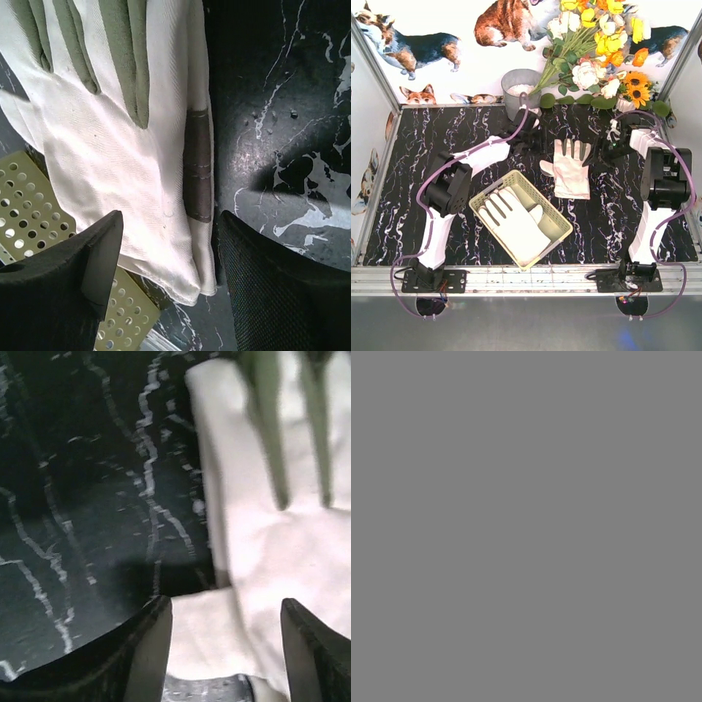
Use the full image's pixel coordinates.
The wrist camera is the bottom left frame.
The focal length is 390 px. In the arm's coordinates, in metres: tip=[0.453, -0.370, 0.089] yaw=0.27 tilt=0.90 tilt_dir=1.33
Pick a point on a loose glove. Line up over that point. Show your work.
Loose glove: pixel (304, 544)
Going straight down, the gripper lands at: (160, 578)
Offset right in the image: about 0.079 m
Offset up in the image: about 0.016 m
Image right, in the arm's axes = (cos(yaw), sin(yaw)) = (cos(0.27), sin(0.27)) = (0.964, 0.267)
Image up, in the arm's axes = (-sin(yaw), cos(yaw)) = (-0.267, 0.964)
Move = offset right * image right + offset up * image up = 0.079 * (0.964, 0.267) + 0.016 * (-0.267, 0.964) = (0.072, 0.037) m
Target = tip + move = (0.453, -0.370) + (0.072, 0.037) = (0.525, -0.333) m
Distance to move = sqrt(0.072^2 + 0.037^2) = 0.081 m
Lined up already (within 0.02 m)? 0.081 >= 0.02, so no
